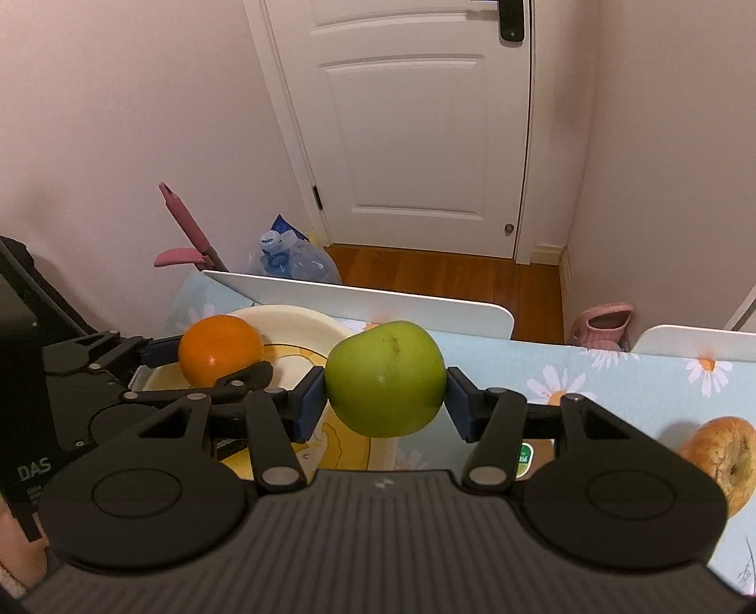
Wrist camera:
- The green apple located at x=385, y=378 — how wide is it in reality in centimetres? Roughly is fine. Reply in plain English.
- Approximately 4 cm.
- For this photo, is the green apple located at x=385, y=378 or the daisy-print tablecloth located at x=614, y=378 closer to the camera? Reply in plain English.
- That would be the green apple.
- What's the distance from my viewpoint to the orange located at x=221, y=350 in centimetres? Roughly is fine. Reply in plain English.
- The camera is 20 cm from the orange located at x=221, y=350.
